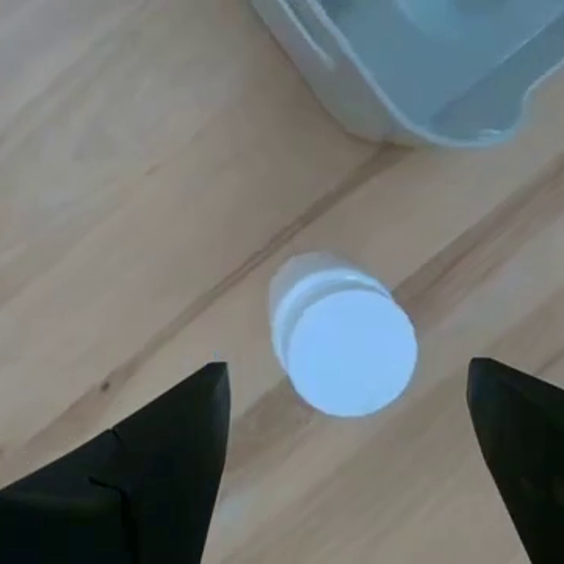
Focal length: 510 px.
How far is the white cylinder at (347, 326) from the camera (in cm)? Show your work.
True span ~ 3.5 cm
Endpoints: (281, 365), (394, 300)
Apparent span = sqrt((394 - 281)**2 + (365 - 300)**2) = 130 px
Distance = focal length * true span / apparent span = 510 * 3.5 / 130 = 13.7 cm
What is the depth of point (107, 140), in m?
0.185
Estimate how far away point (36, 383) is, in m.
0.198
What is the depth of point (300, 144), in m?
0.193
